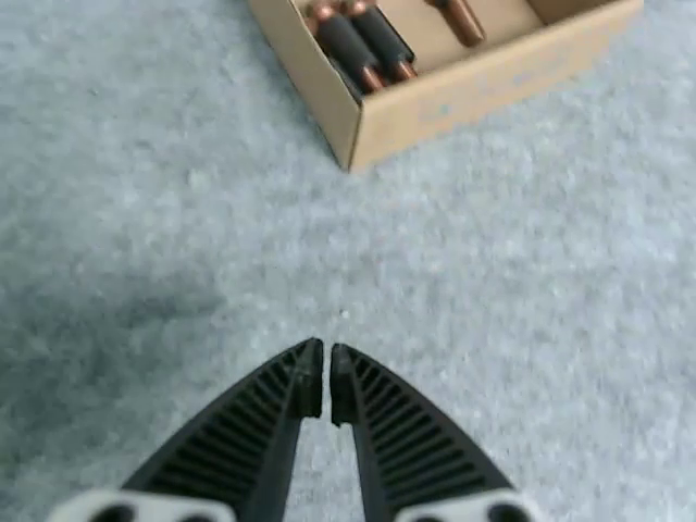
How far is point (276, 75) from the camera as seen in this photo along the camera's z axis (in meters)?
0.250

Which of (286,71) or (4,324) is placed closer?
(4,324)

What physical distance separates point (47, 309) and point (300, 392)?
146 millimetres

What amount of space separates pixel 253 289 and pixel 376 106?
9.4cm

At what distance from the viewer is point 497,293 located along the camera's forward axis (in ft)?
0.752

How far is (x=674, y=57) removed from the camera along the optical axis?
0.290 m

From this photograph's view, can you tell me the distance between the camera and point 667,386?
0.739 ft

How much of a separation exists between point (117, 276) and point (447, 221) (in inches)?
5.91

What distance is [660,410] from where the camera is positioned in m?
0.222

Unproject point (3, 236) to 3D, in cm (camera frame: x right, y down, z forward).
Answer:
(-15.1, -1.1, 20.8)

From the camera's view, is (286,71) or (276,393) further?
(286,71)

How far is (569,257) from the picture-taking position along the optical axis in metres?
0.240

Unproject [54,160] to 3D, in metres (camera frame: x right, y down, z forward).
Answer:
(-0.138, -0.045, 0.221)

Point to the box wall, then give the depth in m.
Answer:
(479,88), 0.234 m

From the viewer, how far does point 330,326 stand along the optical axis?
21.4 centimetres

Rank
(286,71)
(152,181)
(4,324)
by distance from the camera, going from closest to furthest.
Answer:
(4,324), (152,181), (286,71)

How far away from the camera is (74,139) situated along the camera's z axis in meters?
0.226

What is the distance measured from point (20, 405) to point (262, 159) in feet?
0.464
